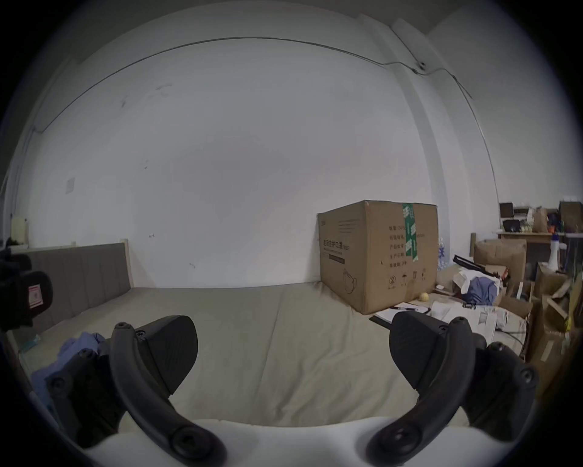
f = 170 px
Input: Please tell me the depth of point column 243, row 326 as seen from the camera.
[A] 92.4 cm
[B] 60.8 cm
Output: B
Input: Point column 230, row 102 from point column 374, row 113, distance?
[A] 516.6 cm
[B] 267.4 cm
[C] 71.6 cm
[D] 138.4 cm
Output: D
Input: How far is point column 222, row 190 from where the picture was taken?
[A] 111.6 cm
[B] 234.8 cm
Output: A
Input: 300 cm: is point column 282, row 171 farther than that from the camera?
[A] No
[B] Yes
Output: A
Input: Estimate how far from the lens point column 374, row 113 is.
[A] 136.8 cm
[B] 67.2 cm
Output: A
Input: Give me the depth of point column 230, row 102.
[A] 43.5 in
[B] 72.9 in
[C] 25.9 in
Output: A
